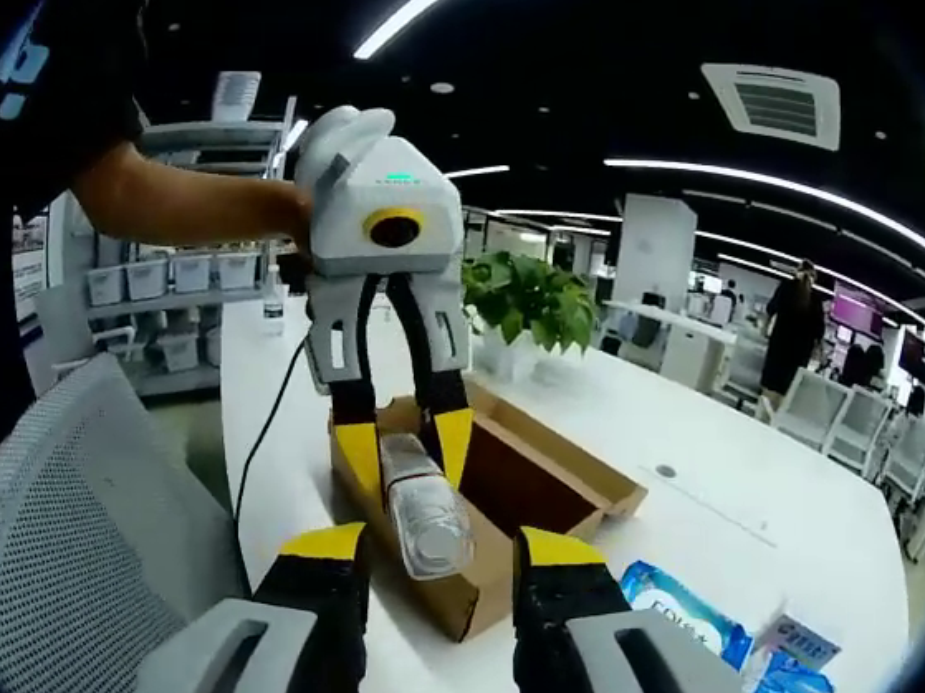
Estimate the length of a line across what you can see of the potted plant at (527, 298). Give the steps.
Real size ≈ 21.2 cm
Edges: (513, 254), (543, 349)
Size in pixels = √((543 - 513)² + (349 - 254)²) = 100 px
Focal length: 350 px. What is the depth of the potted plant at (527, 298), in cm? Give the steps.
Distance from the camera = focal length · real size / size in pixels = 350 · 21.2 / 100 = 74.2 cm
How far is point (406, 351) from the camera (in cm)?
94.6
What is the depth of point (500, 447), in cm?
38.6
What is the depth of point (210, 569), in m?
0.22
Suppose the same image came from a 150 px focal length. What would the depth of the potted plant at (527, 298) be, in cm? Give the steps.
Distance from the camera = focal length · real size / size in pixels = 150 · 21.2 / 100 = 31.8 cm
